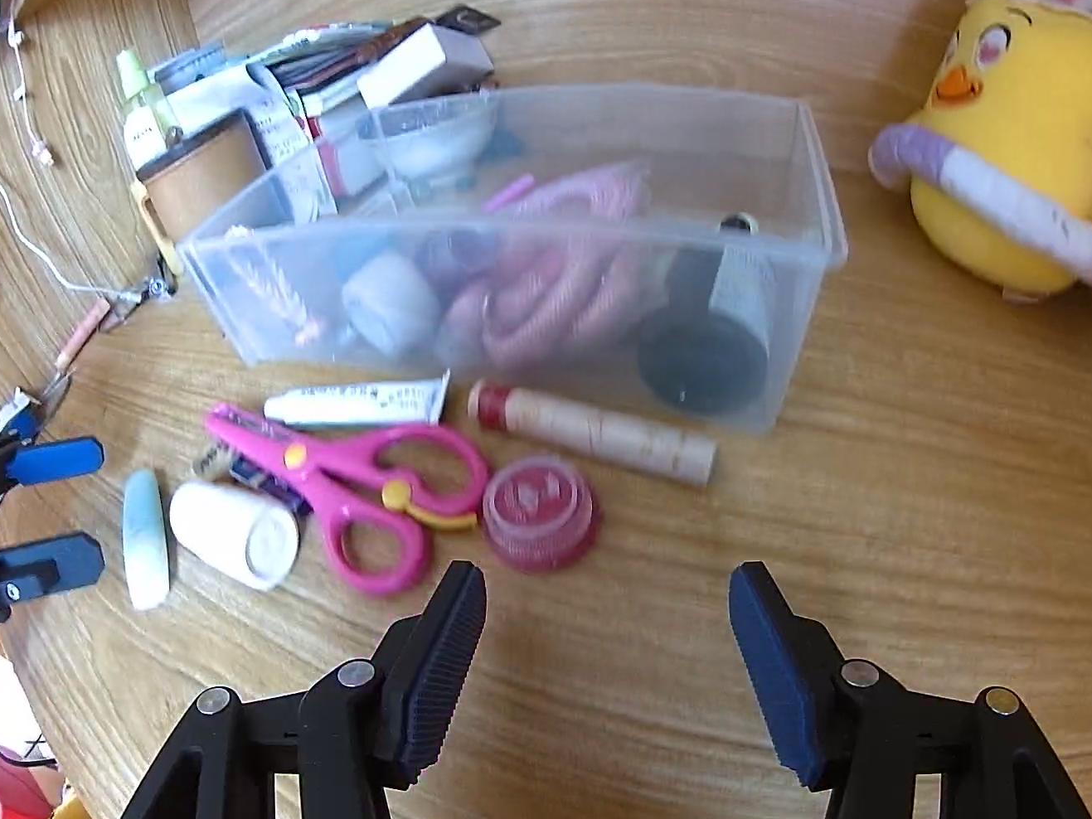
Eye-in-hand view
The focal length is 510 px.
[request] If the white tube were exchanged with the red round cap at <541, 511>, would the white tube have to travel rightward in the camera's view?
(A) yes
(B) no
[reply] (A) yes
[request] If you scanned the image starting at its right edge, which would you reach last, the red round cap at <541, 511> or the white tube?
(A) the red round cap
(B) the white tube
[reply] (B) the white tube
